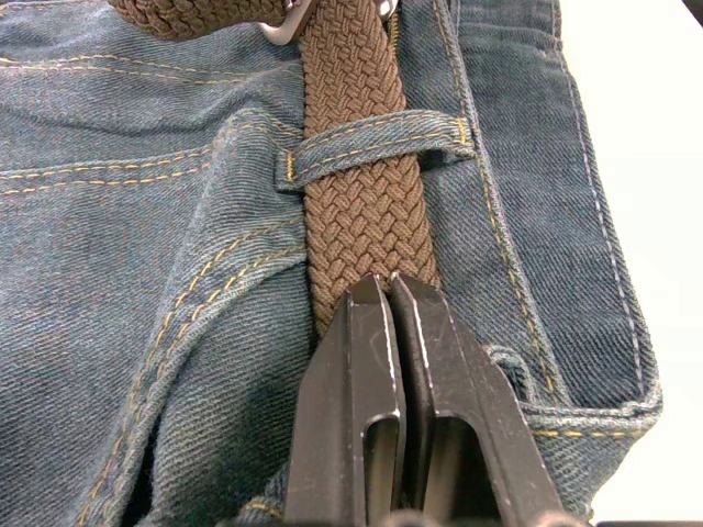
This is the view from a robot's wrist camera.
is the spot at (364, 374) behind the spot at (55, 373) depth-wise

No.

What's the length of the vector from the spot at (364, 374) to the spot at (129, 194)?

Approximately 8.7 centimeters.

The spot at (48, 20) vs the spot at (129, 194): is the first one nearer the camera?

No.

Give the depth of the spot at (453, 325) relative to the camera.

Approximately 7.1 centimeters.

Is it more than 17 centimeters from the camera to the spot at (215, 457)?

No.

